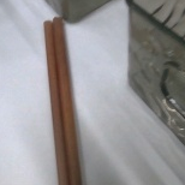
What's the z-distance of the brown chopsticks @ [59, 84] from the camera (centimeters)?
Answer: Roughly 18.6 cm from the viewpoint.
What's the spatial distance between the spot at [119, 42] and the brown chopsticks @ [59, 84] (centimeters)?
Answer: approx 6.0 cm
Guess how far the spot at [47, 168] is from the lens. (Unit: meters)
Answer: 0.163 m.
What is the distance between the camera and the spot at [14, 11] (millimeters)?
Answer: Somewhere near 238 mm.
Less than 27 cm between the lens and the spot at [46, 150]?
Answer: Yes
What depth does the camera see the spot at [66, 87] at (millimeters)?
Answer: Its depth is about 184 mm.
